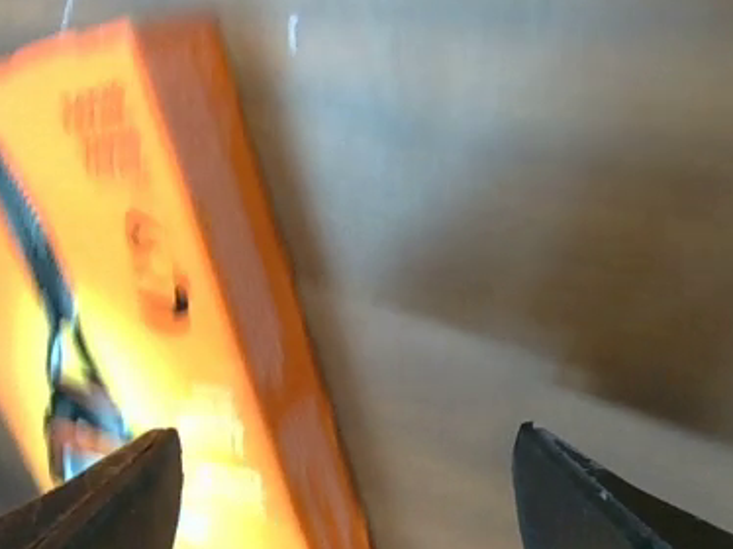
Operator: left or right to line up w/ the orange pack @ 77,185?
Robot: left
